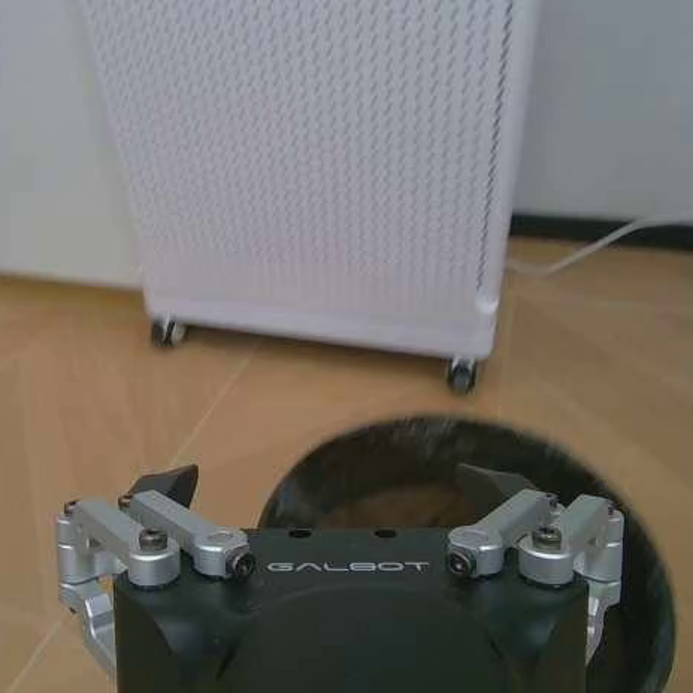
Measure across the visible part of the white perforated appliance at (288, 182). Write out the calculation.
Physical size ~ 53.1 cm
Opposite edges: (127, 182), (513, 182)
Apparent size = 513 - 127 = 386 px
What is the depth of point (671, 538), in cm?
63.7
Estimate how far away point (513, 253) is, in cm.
119.2
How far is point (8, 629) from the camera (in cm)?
60.1
